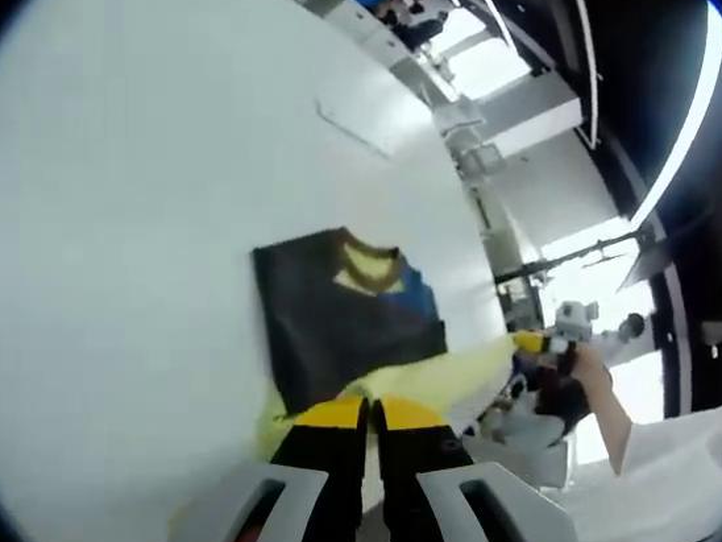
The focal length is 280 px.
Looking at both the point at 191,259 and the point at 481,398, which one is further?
the point at 481,398

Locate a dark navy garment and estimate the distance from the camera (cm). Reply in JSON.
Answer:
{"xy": [336, 319], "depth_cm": 29.2}

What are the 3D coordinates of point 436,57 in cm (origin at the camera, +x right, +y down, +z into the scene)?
(129.4, -377.5, 373.5)

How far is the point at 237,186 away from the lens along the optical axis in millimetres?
259

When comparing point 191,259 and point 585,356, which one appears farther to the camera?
point 585,356

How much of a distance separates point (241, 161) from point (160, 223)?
0.401 feet

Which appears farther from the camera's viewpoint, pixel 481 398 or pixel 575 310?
pixel 481 398

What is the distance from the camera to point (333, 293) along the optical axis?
30.4cm

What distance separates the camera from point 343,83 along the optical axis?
0.540 meters

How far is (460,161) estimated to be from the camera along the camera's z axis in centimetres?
340.0

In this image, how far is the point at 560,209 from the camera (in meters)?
3.882

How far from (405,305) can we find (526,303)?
2180 mm

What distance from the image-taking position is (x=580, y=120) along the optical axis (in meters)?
3.061

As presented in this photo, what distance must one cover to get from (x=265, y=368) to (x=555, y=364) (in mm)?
477

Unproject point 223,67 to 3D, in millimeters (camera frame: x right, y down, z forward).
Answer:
(-197, -289, 283)

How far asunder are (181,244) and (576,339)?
0.569 meters

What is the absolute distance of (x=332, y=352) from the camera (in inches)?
10.62

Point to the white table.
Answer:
(120, 232)

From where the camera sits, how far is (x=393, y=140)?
2.049 feet
